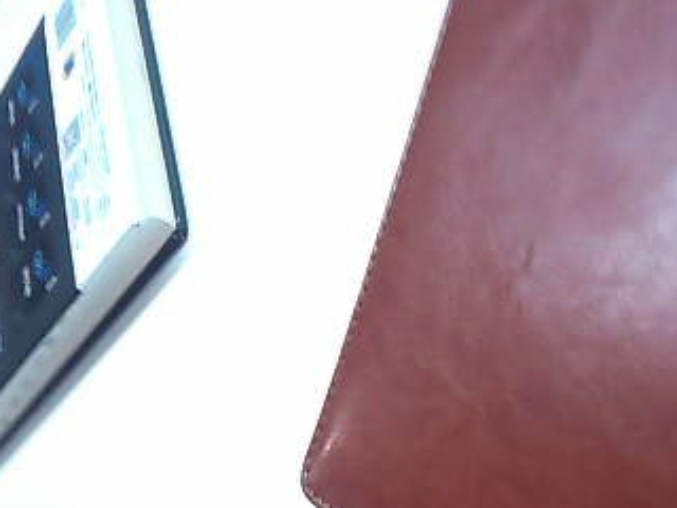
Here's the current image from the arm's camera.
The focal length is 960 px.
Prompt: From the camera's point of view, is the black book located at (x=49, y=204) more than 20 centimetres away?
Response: Yep

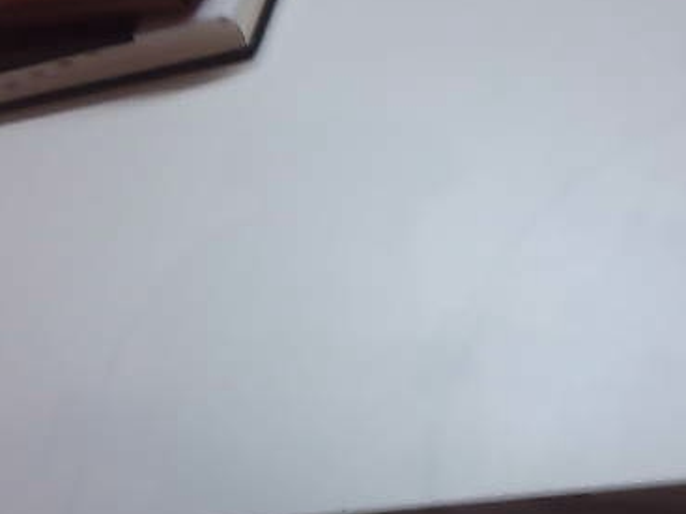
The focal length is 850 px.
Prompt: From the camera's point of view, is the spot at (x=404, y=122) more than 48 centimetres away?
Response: Nope

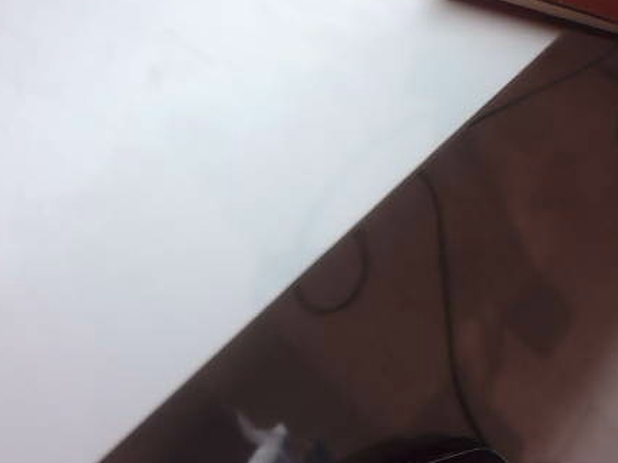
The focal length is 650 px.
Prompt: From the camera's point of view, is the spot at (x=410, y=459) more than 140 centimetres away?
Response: Nope

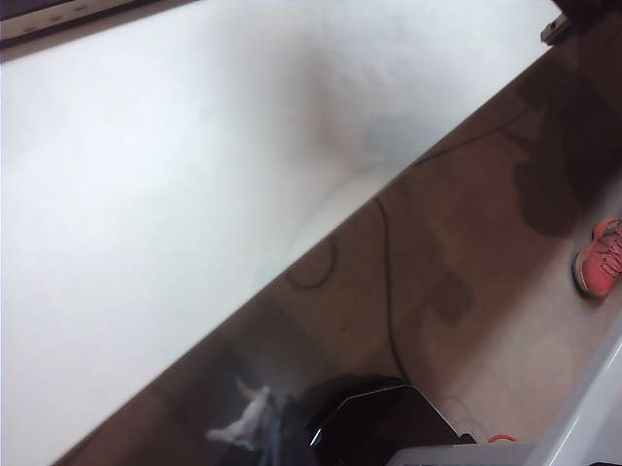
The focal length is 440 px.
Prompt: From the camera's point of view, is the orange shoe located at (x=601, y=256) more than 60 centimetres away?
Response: Yep

